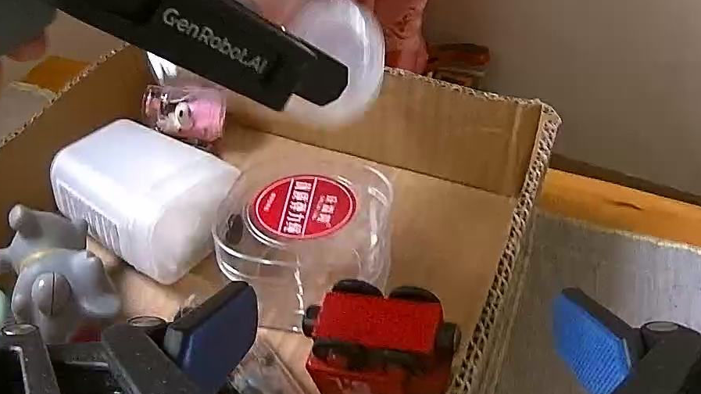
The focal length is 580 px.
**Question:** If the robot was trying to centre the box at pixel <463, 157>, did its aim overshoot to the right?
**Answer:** no

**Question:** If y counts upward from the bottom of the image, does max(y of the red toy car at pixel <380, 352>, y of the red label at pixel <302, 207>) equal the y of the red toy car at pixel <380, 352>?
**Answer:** no

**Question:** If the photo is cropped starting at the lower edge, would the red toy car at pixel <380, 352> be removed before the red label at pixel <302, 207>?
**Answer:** yes

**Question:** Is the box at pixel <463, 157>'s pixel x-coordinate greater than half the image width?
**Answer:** yes

